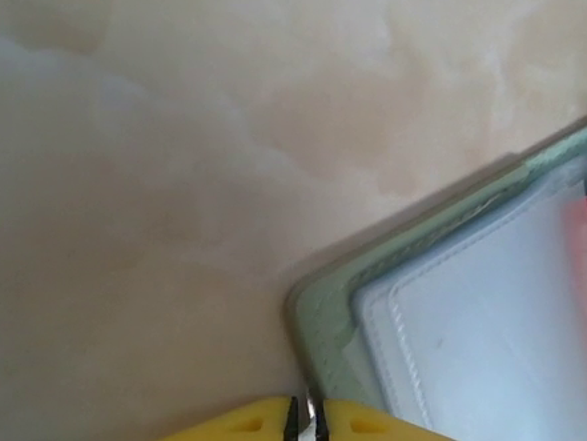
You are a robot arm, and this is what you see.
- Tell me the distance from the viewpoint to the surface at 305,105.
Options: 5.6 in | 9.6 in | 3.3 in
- 3.3 in
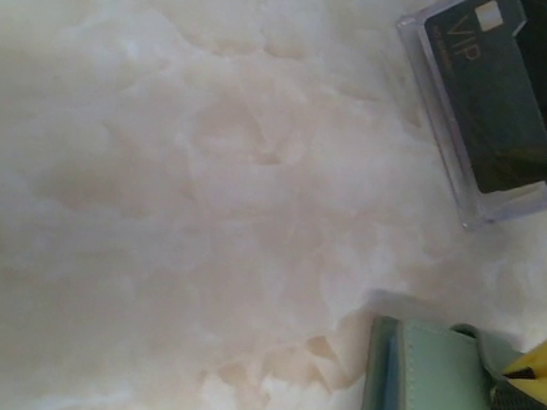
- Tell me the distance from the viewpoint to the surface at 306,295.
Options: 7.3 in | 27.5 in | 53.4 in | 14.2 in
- 7.3 in
